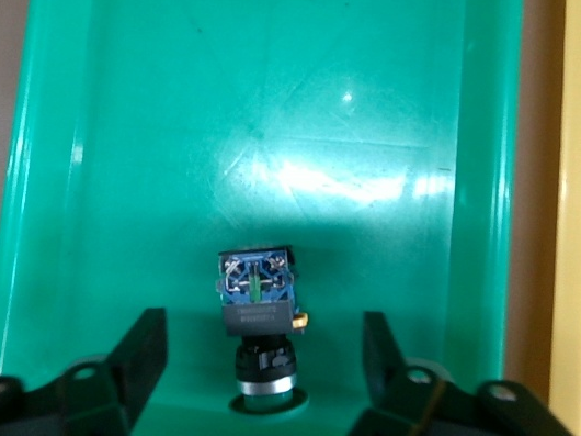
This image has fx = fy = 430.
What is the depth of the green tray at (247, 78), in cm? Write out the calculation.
Physical span: about 24.9 cm
Edges: (10, 154), (511, 181)
Span in the image = sqrt((511 - 10)^2 + (181 - 154)^2) = 502 px
Distance from the camera = focal length * physical span / span in the image = 430 * 24.9 / 502 = 21.3 cm
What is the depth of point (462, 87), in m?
0.224
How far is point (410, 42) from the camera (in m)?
0.230
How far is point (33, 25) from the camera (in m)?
0.221
